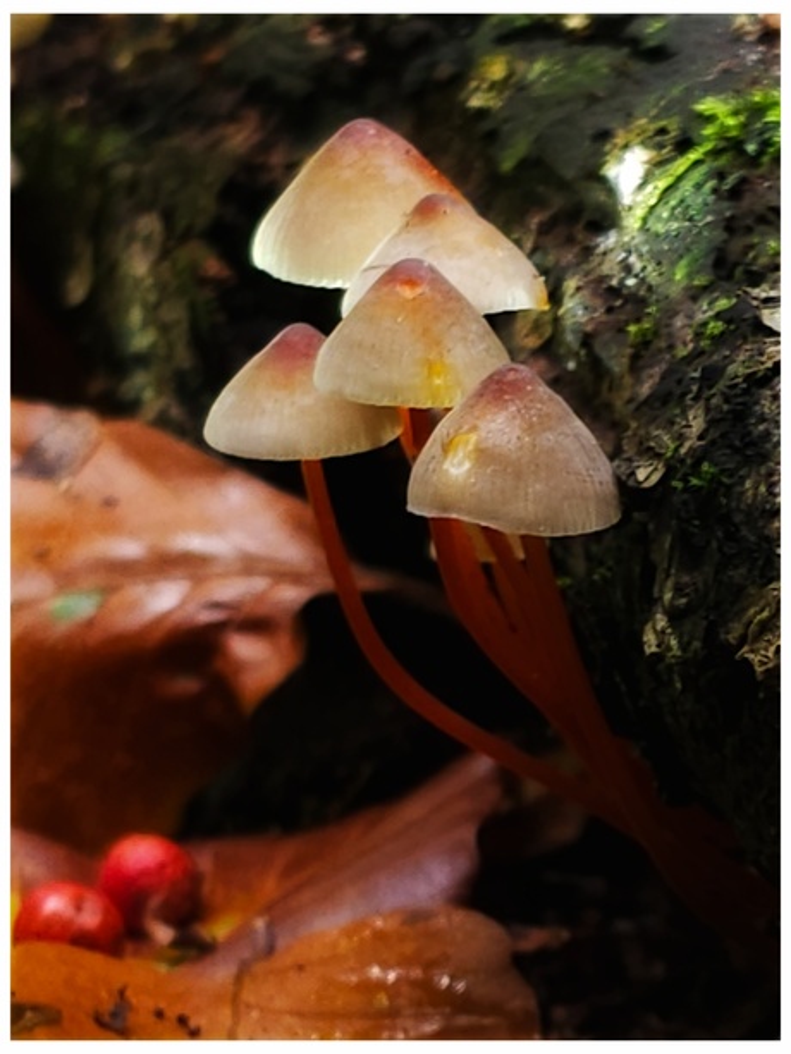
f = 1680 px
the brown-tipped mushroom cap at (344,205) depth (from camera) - 5.8 in.
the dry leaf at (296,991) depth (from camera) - 6.2 in.
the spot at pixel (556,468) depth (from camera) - 5.2 in.
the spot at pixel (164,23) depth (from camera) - 7.3 in.
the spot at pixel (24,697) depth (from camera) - 7.0 in.
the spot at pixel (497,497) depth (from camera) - 5.1 in.
